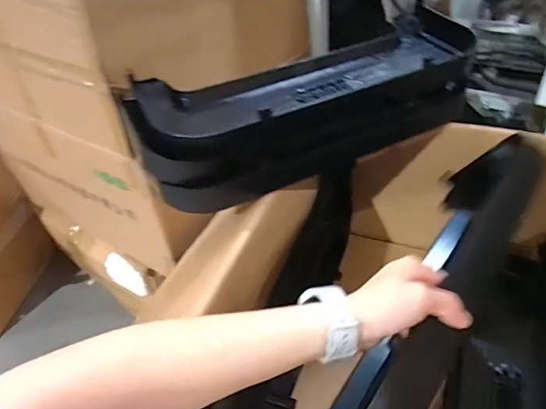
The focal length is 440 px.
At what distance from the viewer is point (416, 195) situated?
705 mm

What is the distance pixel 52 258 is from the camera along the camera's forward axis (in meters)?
1.269

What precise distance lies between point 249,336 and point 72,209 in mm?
817

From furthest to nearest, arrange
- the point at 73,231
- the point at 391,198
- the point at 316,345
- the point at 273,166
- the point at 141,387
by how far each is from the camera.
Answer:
1. the point at 73,231
2. the point at 391,198
3. the point at 273,166
4. the point at 316,345
5. the point at 141,387

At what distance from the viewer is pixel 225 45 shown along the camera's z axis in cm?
70.5

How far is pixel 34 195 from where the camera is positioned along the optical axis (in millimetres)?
1064

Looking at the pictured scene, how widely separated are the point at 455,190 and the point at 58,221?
0.910m

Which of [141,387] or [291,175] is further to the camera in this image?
[291,175]

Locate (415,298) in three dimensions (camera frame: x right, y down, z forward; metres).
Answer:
(0.111, 0.073, 0.343)

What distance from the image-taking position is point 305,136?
54.6 cm

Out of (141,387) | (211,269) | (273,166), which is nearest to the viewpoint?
(141,387)

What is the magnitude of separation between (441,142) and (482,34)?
1243 millimetres

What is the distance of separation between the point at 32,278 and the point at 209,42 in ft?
2.933

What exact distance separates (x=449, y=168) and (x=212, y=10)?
0.436 m

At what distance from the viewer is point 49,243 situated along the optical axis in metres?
1.246

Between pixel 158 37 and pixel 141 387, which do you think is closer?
pixel 141 387

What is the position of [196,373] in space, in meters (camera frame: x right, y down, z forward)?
(-0.051, 0.113, 0.297)

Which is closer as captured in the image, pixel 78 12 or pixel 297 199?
pixel 78 12

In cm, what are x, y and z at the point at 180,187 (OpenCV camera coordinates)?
(-11.2, -2.1, 53.6)

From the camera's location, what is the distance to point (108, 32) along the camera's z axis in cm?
56.0

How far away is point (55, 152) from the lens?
809 mm

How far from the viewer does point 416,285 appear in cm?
34.5

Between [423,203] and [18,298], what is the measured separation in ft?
3.513
